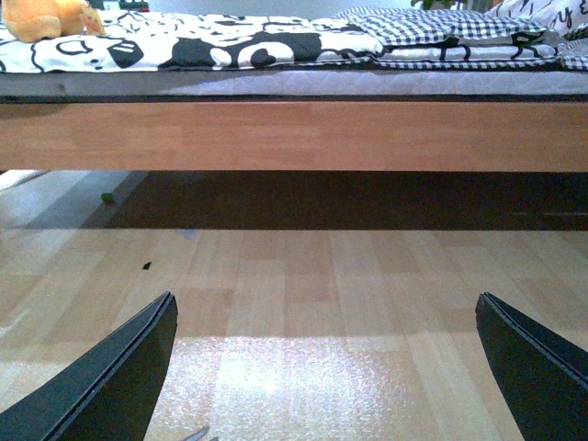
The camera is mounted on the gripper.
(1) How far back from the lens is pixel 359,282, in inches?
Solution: 36.1 inches.
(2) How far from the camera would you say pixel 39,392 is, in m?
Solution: 0.066 metres.
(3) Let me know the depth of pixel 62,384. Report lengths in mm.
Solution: 67 millimetres.
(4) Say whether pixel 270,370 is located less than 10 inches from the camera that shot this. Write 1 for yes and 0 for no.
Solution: 0
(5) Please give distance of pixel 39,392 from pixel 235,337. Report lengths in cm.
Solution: 73.9 centimetres.
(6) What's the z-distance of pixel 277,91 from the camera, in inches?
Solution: 32.8 inches.
